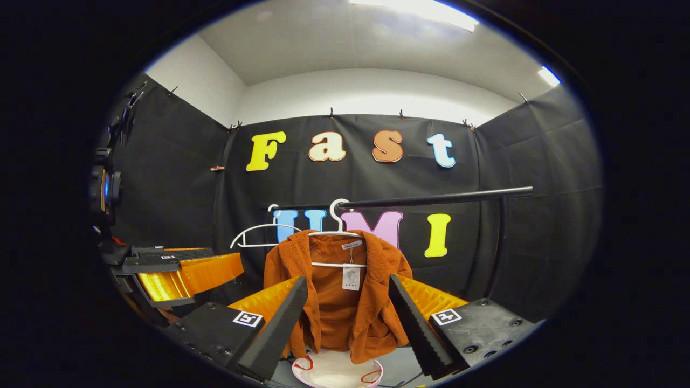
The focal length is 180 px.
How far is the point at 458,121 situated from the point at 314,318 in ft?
5.838

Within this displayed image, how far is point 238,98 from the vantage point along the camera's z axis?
1.476m

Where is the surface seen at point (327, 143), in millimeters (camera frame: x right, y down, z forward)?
(-121, -401, 1060)

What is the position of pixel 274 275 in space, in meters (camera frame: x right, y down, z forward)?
(-0.186, 0.227, 0.378)

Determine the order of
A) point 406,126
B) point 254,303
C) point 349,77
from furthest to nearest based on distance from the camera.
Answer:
point 349,77 > point 406,126 > point 254,303

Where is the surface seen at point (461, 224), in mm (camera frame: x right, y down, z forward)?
(729, 190, 905)

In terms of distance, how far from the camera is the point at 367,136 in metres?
1.069

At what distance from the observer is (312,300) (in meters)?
0.352

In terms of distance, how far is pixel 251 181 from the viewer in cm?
100.0

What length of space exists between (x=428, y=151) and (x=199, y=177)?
1530mm

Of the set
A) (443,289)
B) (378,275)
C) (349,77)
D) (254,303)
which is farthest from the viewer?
(349,77)

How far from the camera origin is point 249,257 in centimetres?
94.8

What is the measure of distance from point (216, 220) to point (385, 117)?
145.2cm

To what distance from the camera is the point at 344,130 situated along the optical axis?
3.554ft

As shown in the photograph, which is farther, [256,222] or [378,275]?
[256,222]

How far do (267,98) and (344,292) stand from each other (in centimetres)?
221.6

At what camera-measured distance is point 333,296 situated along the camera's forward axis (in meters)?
0.428

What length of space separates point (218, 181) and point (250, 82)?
1.764 m

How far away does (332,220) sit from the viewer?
3.198 ft

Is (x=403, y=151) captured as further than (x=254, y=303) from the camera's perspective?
Yes

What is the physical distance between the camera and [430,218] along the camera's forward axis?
92.9 centimetres

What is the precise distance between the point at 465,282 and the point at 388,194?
0.900 meters
